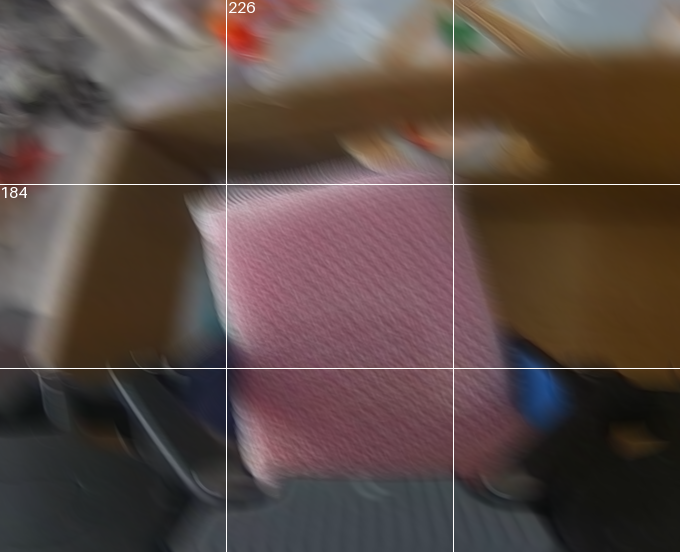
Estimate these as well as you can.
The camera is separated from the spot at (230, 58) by 1176 millimeters.
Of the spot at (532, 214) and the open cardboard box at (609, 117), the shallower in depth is the open cardboard box at (609, 117).
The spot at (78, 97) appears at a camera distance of 1345 millimeters.
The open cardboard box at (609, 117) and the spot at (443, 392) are 116 millimeters apart.
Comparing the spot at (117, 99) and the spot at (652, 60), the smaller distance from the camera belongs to the spot at (652, 60).
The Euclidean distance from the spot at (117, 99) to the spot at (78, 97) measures 134 millimeters.
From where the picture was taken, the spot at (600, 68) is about 132 millimeters away.
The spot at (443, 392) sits 120 millimeters from the camera.
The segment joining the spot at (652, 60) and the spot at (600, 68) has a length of 18 millimeters.
